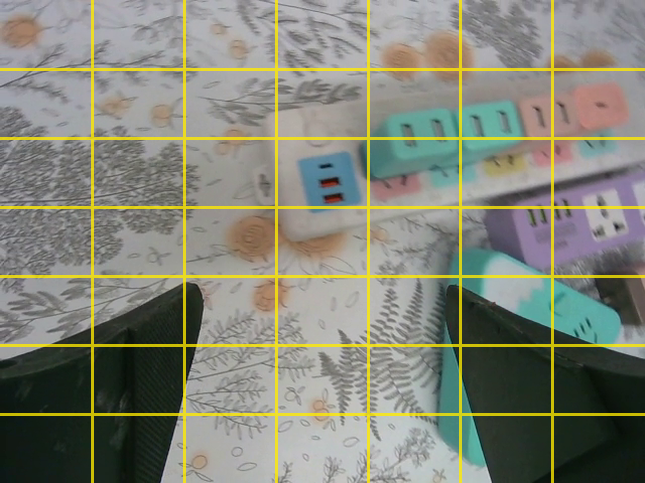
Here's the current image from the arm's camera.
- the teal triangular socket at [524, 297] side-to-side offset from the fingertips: right: 5.0 inches
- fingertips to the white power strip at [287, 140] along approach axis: 4.7 inches
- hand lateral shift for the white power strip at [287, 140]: left: 0.8 inches
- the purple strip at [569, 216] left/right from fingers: right: 7.0 inches
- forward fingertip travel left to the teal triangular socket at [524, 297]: 2.1 inches
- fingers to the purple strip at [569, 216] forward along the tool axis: 4.5 inches
